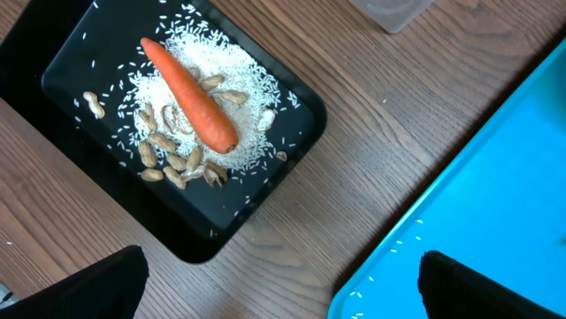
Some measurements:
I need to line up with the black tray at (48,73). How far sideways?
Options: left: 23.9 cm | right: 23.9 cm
left: 23.9 cm
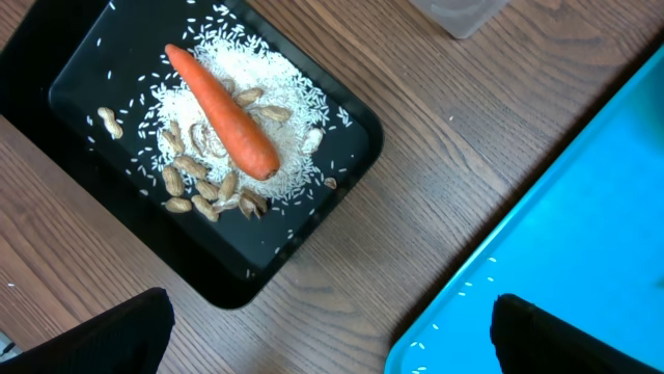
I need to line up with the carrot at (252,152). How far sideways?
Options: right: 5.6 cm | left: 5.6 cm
left: 5.6 cm
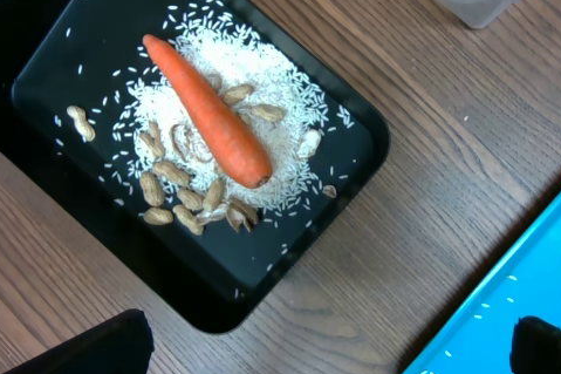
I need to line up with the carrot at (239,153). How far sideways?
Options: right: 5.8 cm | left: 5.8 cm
left: 5.8 cm
